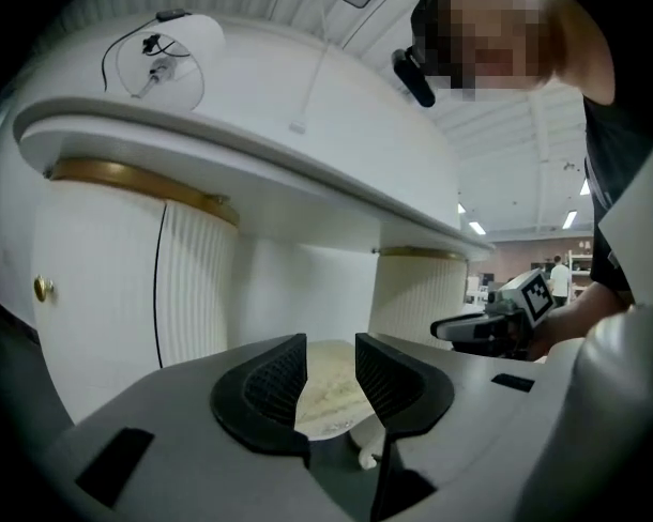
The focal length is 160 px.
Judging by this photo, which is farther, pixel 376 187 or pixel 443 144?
pixel 443 144

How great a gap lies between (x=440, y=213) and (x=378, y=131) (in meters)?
0.938

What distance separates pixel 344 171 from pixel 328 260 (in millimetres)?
485

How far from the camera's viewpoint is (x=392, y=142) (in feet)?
3.229

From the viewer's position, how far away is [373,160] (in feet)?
2.911

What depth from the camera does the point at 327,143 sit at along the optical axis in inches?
29.08

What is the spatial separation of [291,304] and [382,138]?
121.4 centimetres

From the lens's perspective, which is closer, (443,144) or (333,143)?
(333,143)

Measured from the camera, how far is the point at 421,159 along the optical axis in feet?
3.848

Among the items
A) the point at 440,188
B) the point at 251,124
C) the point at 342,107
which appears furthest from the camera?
the point at 440,188

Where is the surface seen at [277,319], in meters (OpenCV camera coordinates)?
(-0.204, 0.246, 0.646)

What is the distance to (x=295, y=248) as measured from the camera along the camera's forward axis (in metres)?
0.678

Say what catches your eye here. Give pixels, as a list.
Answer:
- fluted pedestals [192,288]

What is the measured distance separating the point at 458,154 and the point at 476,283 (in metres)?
2.778

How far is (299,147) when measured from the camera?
67.1 centimetres

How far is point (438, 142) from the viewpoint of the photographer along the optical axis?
1413 millimetres

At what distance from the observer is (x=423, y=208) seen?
1150 millimetres

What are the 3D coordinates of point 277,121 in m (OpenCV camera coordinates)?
(-0.237, -0.672, 0.613)
